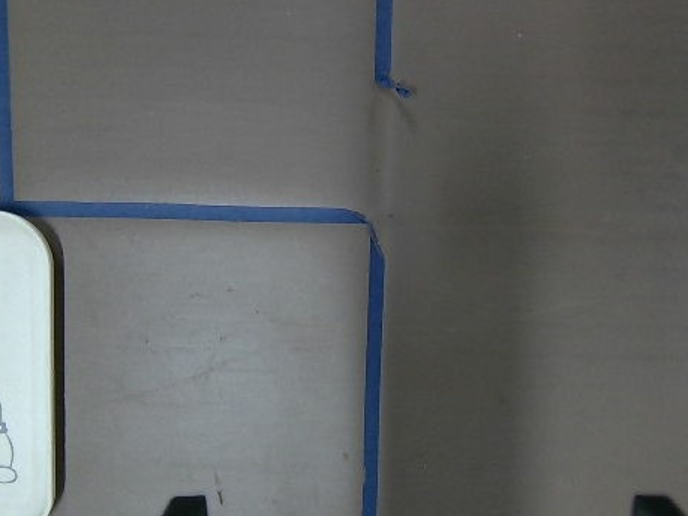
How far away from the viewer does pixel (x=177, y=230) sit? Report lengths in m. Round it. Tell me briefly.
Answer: Depth: 0.46 m.
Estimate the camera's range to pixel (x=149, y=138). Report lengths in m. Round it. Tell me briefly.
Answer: Somewhere near 0.45 m.
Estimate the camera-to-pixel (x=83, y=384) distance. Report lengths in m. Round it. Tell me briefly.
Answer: Estimated at 0.47 m.
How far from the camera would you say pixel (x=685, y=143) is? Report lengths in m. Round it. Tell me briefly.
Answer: Around 0.44 m.
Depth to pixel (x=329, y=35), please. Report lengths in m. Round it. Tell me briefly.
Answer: Roughly 0.44 m.
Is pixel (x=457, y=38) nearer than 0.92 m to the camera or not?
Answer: yes
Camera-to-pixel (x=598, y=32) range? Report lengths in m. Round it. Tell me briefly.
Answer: Around 0.43 m.
